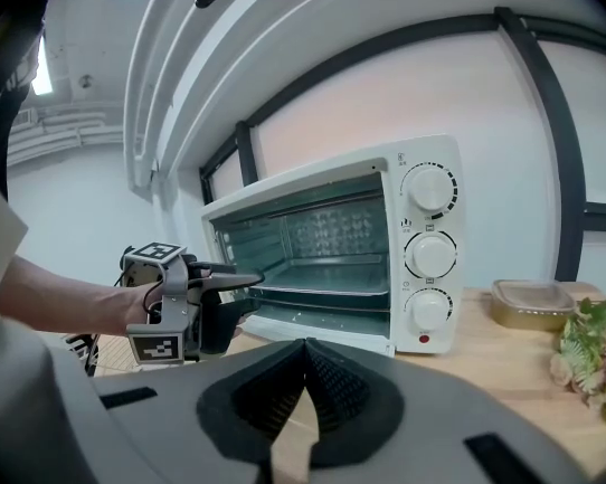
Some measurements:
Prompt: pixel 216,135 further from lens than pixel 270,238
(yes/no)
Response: yes

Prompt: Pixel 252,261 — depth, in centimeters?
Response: Roughly 39.9 cm.

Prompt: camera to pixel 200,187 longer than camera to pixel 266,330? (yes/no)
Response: yes

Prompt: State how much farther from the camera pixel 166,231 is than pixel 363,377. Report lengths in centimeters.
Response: Pixel 166,231 is 182.2 cm farther back.

